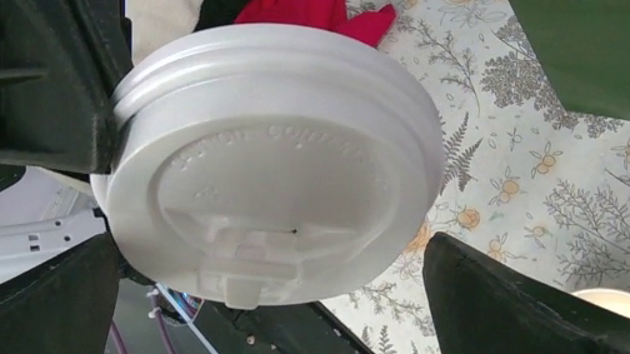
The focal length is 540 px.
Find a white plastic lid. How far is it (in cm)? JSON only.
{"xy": [269, 190], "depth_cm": 12.2}
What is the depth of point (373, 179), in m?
0.119
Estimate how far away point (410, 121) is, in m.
0.114
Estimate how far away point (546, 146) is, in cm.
44.5
